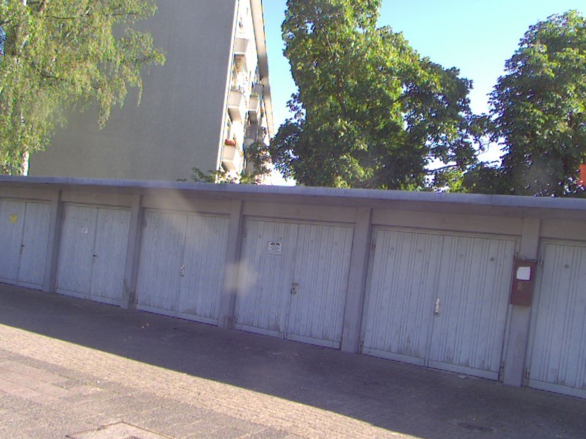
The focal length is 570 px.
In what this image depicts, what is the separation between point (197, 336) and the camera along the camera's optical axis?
10.3m

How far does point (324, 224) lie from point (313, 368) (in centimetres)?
310

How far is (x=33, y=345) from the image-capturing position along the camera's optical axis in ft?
25.0

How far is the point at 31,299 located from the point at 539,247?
10.7 m

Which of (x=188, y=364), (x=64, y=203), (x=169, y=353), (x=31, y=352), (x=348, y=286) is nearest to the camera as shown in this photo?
(x=31, y=352)

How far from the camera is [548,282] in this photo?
28.4 ft

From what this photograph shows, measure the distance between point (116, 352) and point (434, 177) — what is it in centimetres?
1488

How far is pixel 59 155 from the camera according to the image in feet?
92.4

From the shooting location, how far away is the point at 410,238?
9.85 meters

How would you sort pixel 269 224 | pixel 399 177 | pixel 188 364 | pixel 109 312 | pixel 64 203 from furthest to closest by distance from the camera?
pixel 399 177 > pixel 64 203 > pixel 109 312 > pixel 269 224 > pixel 188 364

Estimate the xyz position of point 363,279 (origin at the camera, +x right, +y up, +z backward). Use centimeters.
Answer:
(125, -103, -1009)

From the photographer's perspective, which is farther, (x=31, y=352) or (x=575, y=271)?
(x=575, y=271)

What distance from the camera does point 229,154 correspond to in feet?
97.5

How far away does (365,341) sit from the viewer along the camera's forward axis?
10046mm

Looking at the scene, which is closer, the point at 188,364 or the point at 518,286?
the point at 188,364

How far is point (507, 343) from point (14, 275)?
1275cm

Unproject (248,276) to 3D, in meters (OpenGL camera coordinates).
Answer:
(-0.89, -1.12, -11.52)

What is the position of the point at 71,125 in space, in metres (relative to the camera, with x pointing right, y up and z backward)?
(-10.63, 4.26, -28.26)

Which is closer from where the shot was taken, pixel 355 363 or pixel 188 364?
pixel 188 364

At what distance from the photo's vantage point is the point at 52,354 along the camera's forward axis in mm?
7181

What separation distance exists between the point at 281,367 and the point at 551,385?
13.5ft

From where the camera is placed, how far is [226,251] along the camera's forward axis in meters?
11.7

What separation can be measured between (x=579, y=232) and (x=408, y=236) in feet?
8.86
